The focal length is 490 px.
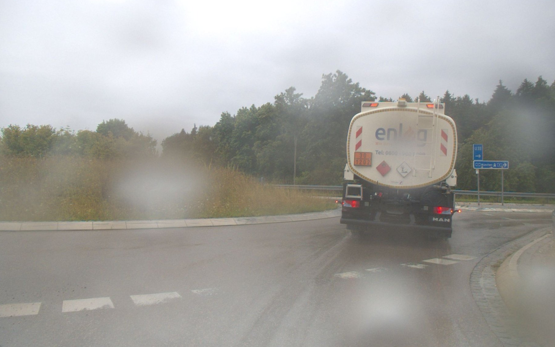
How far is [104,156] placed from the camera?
580 inches

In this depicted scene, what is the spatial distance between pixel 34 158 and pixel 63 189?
3568 mm

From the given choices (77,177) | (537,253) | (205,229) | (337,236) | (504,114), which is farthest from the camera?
(504,114)

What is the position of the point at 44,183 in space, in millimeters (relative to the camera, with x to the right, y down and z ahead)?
(-7373, 309, 15630)

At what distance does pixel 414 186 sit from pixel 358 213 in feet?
4.37

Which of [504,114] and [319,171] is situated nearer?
[319,171]

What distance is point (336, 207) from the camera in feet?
36.3

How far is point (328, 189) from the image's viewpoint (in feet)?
36.5

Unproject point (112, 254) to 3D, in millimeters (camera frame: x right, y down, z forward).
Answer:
(-4885, 2287, 14587)

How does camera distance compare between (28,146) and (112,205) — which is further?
(28,146)

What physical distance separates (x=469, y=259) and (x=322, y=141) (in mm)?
3919

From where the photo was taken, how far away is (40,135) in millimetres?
20610

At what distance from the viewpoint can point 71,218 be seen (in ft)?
43.8

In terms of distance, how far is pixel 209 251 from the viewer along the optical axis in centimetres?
1539

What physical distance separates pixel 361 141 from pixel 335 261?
2599 millimetres

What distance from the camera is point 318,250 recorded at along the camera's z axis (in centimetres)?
1016

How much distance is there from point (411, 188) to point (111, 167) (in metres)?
8.90

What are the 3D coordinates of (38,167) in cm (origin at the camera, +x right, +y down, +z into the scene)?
(-801, -20, 1650)

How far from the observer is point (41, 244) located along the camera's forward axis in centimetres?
960

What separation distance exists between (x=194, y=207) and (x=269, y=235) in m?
2.50

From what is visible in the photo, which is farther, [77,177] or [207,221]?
[207,221]

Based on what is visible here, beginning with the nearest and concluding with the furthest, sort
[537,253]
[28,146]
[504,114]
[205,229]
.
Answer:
[537,253]
[205,229]
[28,146]
[504,114]

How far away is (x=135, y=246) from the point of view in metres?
14.9
